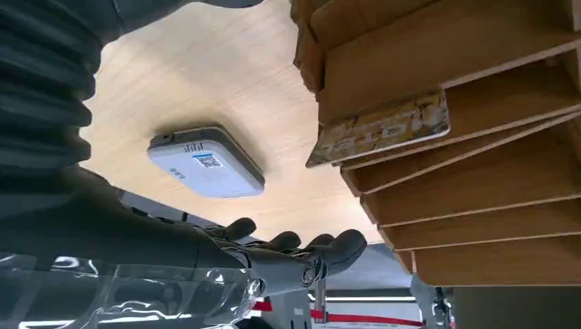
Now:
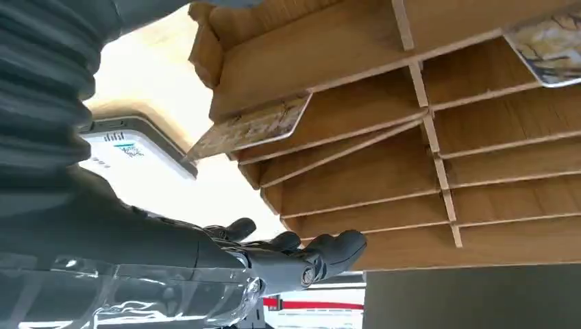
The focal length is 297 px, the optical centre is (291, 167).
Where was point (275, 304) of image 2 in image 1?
[321, 317]
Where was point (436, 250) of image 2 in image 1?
[570, 265]
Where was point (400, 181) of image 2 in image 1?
[529, 185]
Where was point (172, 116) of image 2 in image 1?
[247, 126]
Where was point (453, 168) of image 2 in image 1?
out of view
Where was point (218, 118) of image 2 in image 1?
[329, 121]
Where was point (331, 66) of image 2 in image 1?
[469, 58]
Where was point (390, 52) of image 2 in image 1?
[553, 34]
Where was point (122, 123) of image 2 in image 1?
[202, 134]
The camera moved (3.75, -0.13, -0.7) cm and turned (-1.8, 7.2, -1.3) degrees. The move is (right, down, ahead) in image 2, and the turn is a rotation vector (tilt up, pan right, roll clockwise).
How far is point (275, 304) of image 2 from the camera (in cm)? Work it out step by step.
Match in image 1: (321, 317)
Lens distortion: small
With the camera's turn undone = (321, 317) rotated by (1.8, -7.2, 1.3) degrees = (280, 305)
Disparity in x = 280 - 275 = 5 px, too small to triangulate
Depth by eye ≈ 198.8 cm
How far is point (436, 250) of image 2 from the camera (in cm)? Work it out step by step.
Match in image 1: (570, 265)
Lens distortion: small
With the camera's turn undone = (570, 265) rotated by (1.8, -7.2, 1.3) degrees = (503, 251)
Disparity in x = 503 - 436 = 67 px
Pixels from centre = 503 - 291 = 212 px
Depth = (focal length × move right - pixels from centre × move ahead) / disparity = (297 × 3.75 - 212 × (-0.7)) / 67 = (1113.75 - (-148.4)) / 67 = 1262.15 / 67 = 18.8 cm
